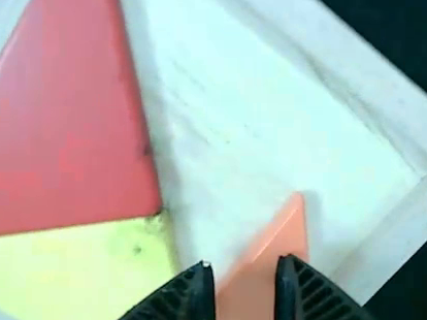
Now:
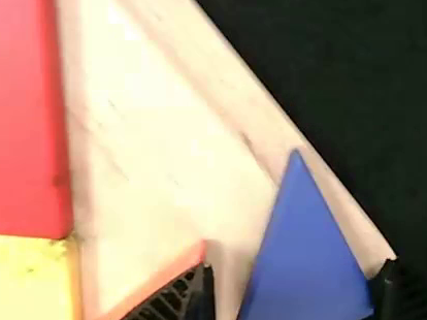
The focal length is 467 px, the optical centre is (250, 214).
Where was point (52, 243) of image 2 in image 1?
[148, 220]
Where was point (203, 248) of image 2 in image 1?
[300, 200]
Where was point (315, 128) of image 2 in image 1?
[387, 43]
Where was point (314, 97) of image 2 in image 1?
[380, 10]
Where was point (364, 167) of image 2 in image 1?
out of view
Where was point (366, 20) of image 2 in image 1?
out of view
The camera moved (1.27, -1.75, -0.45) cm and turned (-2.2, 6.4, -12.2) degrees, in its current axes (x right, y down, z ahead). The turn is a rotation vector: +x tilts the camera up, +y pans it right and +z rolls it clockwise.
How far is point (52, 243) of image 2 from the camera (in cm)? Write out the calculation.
Match in image 1: (148, 220)
Lens distortion: small
Corrected for the turn = (148, 220) rotated by (2.2, -6.4, 12.2) degrees = (95, 174)
Disparity in y = 174 - 243 = -69 px
Pixels from centre = 174 - 214 = -40 px
Depth = (focal length × move down - pixels from centre × move ahead) / disparity = (467 × (-1.75) - (-40) × (-0.45)) / (-69) = (-817.25 - 18) / (-69) = -835.25 / (-69) = 12.1 cm
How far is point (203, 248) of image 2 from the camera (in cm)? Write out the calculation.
Match in image 1: (300, 200)
Lens distortion: small
Corrected for the turn = (300, 200) rotated by (2.2, -6.4, 12.2) degrees = (252, 188)
Disparity in y = 188 - 248 = -60 px
Pixels from centre = 188 - 214 = -26 px
Depth = (focal length × move down - pixels from centre × move ahead) / disparity = (467 × (-1.75) - (-26) × (-0.45)) / (-60) = (-817.25 - 11.7) / (-60) = -828.95 / (-60) = 13.8 cm
